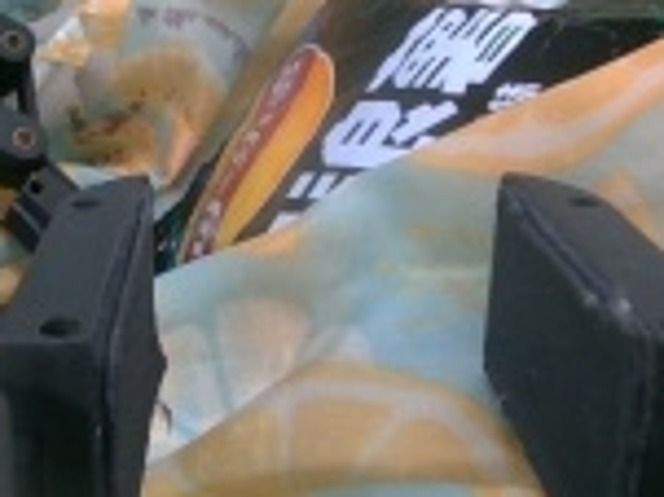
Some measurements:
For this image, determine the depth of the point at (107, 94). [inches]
8.3in
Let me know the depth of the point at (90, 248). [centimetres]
8.8cm
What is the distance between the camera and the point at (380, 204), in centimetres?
14.2cm
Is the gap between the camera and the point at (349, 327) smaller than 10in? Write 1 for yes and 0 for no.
1
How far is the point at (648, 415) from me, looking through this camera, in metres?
0.075m
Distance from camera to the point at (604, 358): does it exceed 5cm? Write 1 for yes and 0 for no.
1
